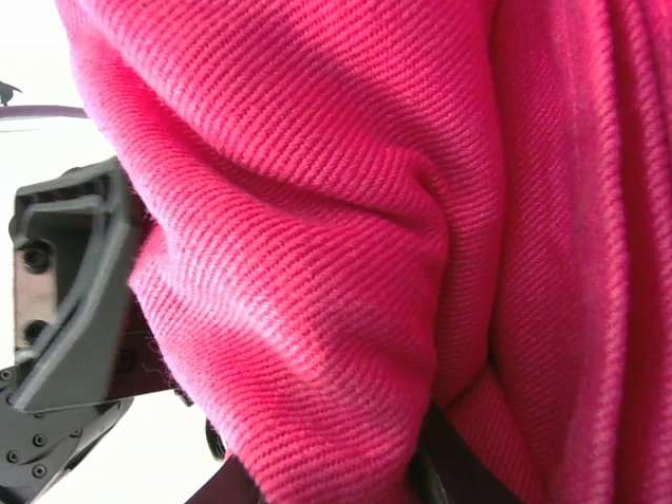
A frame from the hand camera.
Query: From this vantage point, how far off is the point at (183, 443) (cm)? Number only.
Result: 58.6
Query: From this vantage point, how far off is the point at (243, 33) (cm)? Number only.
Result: 6.3
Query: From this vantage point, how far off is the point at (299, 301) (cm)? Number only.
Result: 6.3
